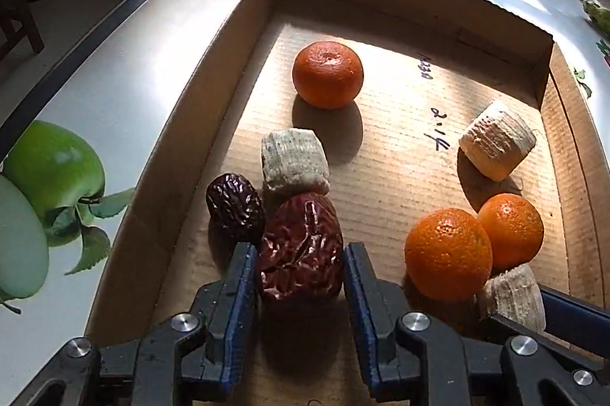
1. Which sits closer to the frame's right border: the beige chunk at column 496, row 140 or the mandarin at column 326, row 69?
the beige chunk
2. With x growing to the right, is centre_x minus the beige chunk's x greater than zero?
no
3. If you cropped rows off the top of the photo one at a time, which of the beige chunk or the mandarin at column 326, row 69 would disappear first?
the mandarin
